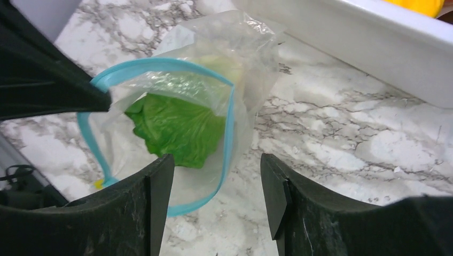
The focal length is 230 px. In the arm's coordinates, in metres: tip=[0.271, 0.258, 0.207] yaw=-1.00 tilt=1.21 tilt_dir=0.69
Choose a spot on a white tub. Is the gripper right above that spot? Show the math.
White tub: at (389, 40)
Going straight down, the gripper lands at: (264, 182)
Error right in the image ≈ 0.144 m
Error up in the image ≈ 0.118 m
Image right, in the arm's axes = (cos(yaw), sin(yaw)) = (cos(-1.00), sin(-1.00)) = (0.540, -0.841)
Image up, in the arm's axes = (-sin(yaw), cos(yaw)) = (0.841, 0.540)
Move = error right * image right + error up * image up = 0.144 * (0.540, -0.841) + 0.118 * (0.841, 0.540) = (0.177, -0.057) m
Target = tip + move = (0.271, 0.258) + (0.177, -0.057) = (0.448, 0.201) m
Distance to move = sqrt(0.177^2 + (-0.057)^2) = 0.186 m
Lined up (within 0.02 m)? 0.186 >= 0.02, so no
